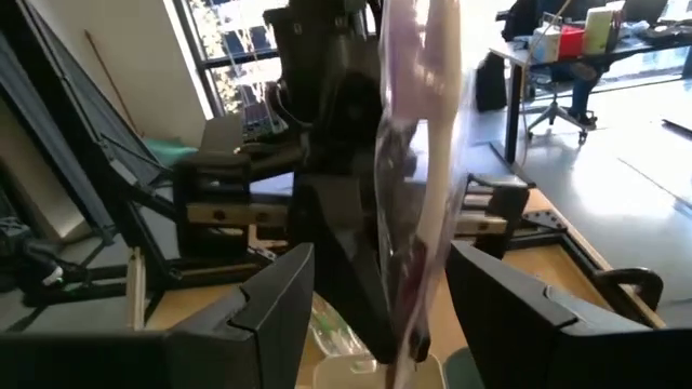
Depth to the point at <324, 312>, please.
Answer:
0.54 m
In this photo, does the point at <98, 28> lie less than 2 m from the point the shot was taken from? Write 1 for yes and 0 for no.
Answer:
0
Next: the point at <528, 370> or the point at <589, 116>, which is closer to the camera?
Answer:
the point at <528, 370>
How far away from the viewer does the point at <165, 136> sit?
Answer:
3.47 m
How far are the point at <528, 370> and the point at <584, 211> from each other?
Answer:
2.30 m
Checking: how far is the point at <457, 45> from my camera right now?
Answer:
0.07 m
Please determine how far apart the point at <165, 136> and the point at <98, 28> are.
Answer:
1.04 m
